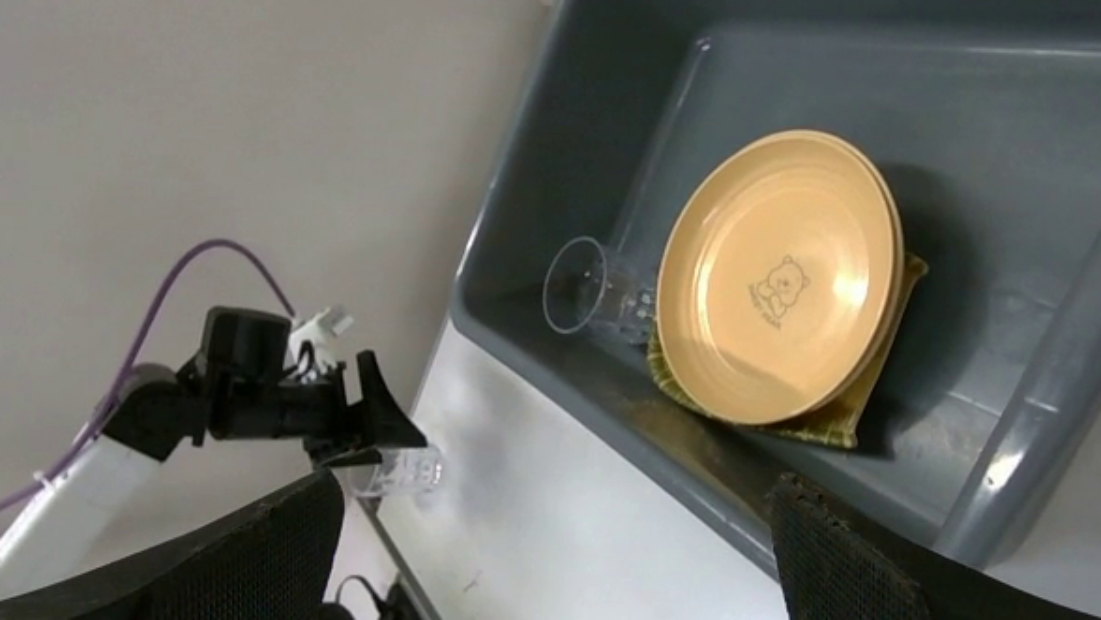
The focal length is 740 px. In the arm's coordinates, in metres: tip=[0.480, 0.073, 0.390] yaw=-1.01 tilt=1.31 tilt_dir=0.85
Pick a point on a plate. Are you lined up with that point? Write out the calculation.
Plate: at (785, 250)
Going straight down, the gripper lands at: (1094, 569)
Offset right in the image: about -0.135 m
Offset up in the image: about 0.224 m
Image right, in the arm's axes = (cos(yaw), sin(yaw)) = (cos(-1.01), sin(-1.01)) = (0.532, -0.847)
Image up, in the arm's axes = (-sin(yaw), cos(yaw)) = (0.847, 0.532)
Move = offset right * image right + offset up * image up = -0.135 * (0.532, -0.847) + 0.224 * (0.847, 0.532) = (0.118, 0.234) m
New position = tip + move = (0.480, 0.073) + (0.118, 0.234) = (0.598, 0.307) m
Length of the move = sqrt(0.118^2 + 0.234^2) = 0.262 m
Lined up (within 0.02 m)? 0.262 >= 0.02, so no
